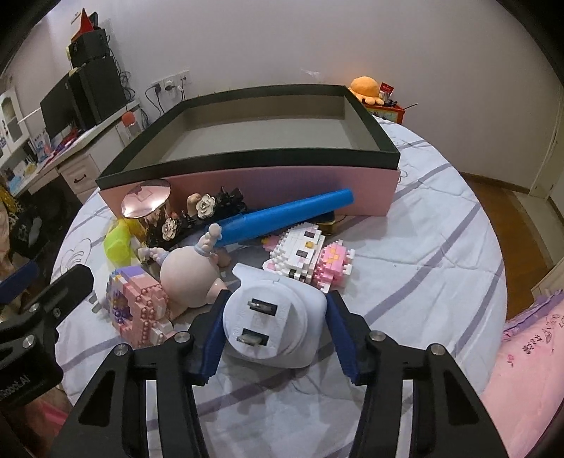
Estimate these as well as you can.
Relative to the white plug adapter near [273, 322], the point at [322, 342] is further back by 3 centimetres.
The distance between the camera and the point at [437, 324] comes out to 11 centimetres.
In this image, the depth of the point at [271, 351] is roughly 8 centimetres.
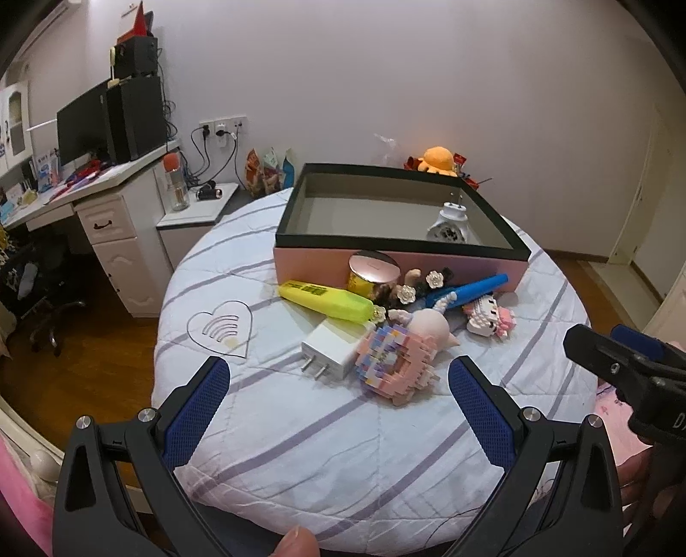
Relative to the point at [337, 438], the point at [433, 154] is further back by 89 centimetres.
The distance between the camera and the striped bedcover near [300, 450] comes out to 15 centimetres.
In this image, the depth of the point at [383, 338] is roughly 18 centimetres.
